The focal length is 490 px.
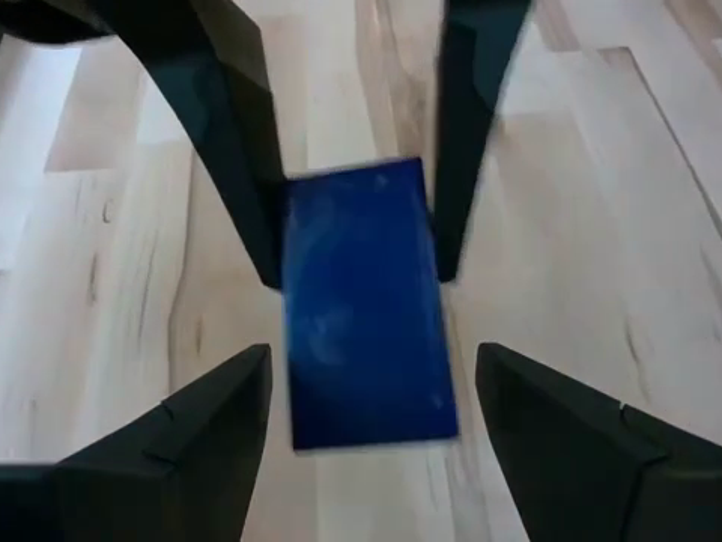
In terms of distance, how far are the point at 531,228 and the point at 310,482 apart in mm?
137

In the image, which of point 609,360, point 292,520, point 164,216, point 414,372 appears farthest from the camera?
point 164,216

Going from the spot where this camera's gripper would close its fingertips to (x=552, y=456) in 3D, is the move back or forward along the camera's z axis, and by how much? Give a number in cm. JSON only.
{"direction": "back", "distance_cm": 3.2}

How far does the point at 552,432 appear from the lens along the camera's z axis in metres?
0.078

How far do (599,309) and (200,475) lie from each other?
17.4 centimetres

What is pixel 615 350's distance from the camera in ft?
0.610

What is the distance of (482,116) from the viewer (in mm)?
96

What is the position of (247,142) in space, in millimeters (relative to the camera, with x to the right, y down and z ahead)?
(-24, -27, 103)

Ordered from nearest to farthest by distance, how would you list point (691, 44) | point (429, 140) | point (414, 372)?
1. point (414, 372)
2. point (429, 140)
3. point (691, 44)

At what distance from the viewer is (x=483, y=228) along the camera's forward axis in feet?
0.700

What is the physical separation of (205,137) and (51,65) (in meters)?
0.239

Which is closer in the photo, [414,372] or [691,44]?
[414,372]

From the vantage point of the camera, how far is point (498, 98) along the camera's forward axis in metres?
0.095

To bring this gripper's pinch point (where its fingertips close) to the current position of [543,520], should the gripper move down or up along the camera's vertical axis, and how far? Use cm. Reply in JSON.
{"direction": "down", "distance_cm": 2.1}

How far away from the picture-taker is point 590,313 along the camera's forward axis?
0.633 ft

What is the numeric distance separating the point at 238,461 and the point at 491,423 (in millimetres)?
51

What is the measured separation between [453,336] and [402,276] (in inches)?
3.65

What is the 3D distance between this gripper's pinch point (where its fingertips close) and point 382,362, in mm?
11

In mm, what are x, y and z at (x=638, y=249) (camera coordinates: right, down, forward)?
(115, -9, 207)

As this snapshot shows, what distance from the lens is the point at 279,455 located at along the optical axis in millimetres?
167

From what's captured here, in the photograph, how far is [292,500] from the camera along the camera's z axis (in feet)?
0.525

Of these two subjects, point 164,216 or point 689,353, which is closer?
point 689,353

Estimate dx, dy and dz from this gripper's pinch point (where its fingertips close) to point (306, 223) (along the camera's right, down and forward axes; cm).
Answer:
(-1.7, -3.1, 0.2)

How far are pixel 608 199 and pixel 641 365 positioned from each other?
0.076 m

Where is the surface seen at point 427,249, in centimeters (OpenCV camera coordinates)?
(1.4, -0.5, 10.5)

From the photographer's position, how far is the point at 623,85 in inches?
10.04

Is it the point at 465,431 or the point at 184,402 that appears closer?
the point at 184,402
